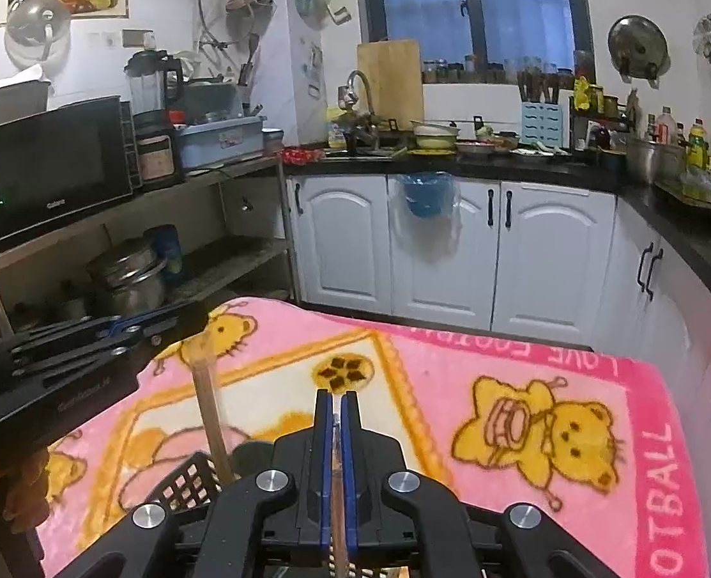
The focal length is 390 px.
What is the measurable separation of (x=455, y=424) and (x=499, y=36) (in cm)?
184.9

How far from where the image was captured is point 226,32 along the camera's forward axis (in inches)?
59.05

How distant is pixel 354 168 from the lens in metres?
1.42

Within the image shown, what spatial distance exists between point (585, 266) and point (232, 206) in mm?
1479

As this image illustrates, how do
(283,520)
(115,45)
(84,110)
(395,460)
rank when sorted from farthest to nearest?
(115,45) > (84,110) > (395,460) > (283,520)

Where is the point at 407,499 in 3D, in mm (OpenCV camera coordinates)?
(11, 43, 73)

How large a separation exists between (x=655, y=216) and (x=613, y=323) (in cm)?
47.1

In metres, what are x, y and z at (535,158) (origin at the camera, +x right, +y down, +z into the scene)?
(0.678, -0.490, 1.306)

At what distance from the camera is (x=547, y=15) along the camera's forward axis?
54.26 inches

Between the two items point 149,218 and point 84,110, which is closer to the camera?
point 84,110

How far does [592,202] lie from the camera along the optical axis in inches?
43.28

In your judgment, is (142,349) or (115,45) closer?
(142,349)

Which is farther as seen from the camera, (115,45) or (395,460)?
(115,45)

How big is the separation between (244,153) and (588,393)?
1.35 metres

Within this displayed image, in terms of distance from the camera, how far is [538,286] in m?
1.31

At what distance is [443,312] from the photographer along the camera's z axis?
1535mm

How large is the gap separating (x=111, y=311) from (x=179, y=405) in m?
0.69

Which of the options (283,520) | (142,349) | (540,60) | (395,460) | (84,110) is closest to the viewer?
(283,520)

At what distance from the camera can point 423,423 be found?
44.5 cm

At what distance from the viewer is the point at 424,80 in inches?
66.65

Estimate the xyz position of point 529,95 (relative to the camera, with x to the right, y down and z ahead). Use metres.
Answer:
(0.794, -0.876, 1.493)

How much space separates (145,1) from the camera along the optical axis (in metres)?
1.08

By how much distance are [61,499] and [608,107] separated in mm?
2007
